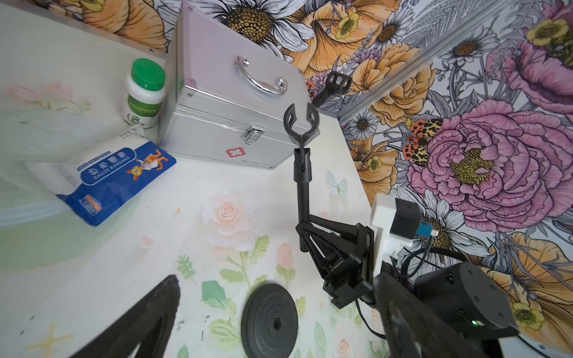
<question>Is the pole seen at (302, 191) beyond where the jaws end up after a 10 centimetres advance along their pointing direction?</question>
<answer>yes</answer>
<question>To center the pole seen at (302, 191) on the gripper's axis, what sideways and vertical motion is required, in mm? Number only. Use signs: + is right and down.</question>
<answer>31, 63</answer>
